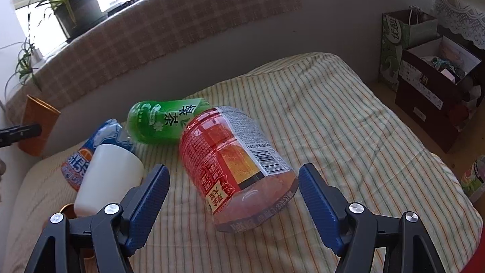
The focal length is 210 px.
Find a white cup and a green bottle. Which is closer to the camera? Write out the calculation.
White cup: pixel (114, 170), depth ≈ 20.3 cm
Green bottle: pixel (152, 121), depth ≈ 26.3 cm
Compare the depths: 20.3 < 26.3
Closer to the camera: white cup
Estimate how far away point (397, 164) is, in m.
0.17
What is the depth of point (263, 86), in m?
0.33
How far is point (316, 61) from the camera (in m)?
0.34
